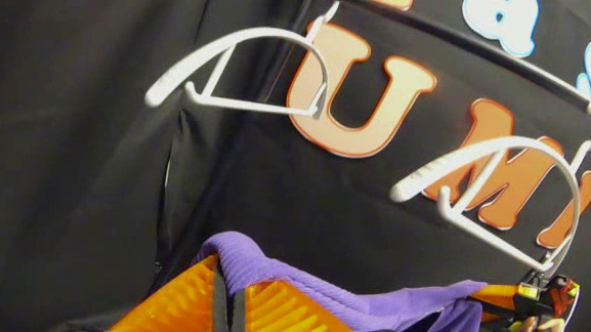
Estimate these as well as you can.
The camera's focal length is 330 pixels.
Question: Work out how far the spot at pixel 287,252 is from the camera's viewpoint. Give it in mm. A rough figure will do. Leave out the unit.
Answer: 990

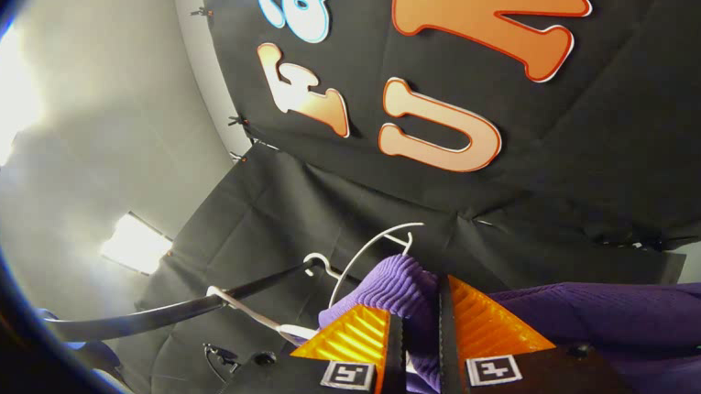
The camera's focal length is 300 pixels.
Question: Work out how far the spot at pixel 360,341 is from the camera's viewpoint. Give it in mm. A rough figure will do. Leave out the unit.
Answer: 103

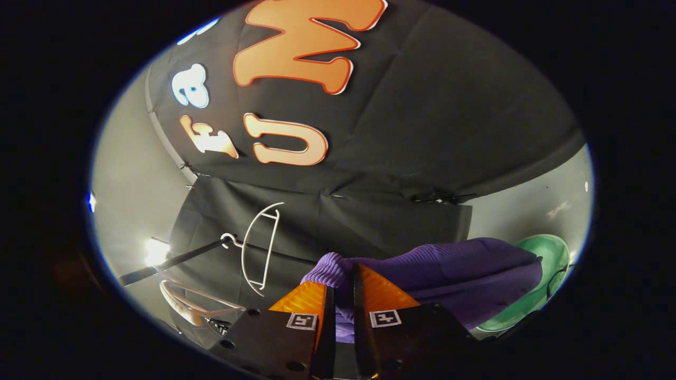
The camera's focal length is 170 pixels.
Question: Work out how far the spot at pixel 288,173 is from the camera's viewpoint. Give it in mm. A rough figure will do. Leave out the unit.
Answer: 814

